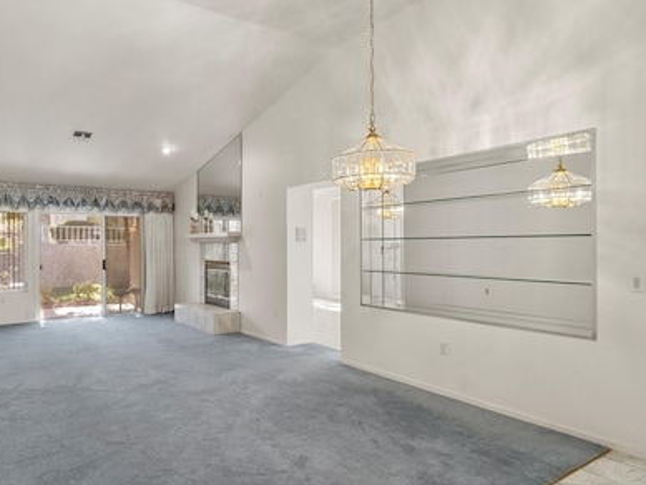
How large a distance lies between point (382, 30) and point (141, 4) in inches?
93.0

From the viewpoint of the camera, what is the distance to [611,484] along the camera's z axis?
2.87 meters

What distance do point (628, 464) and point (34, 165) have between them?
7728 mm

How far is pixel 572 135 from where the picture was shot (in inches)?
143

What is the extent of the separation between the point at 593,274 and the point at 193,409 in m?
3.11

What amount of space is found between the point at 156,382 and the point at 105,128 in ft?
12.1

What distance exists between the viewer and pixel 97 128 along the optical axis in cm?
582

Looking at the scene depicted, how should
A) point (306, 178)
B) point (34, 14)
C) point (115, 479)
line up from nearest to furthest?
point (115, 479), point (34, 14), point (306, 178)

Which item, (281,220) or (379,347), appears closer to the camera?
(379,347)

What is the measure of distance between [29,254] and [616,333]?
319 inches

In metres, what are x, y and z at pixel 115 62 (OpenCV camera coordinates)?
(-2.24, -1.94, 4.55)

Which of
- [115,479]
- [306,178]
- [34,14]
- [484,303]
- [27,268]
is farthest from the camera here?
[27,268]

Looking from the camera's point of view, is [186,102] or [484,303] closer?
[484,303]

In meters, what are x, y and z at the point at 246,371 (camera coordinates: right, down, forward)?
(-0.84, 1.37, 4.73)

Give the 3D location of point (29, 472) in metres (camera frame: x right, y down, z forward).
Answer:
(-1.72, 1.35, 2.37)

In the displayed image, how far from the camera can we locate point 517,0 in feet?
12.6

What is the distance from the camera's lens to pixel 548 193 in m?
3.95

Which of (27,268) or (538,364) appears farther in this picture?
(27,268)

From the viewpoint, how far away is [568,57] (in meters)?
3.60

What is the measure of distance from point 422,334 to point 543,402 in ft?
3.59

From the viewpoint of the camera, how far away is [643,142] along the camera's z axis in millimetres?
3295

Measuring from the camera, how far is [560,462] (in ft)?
10.1

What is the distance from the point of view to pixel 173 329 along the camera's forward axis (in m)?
6.93
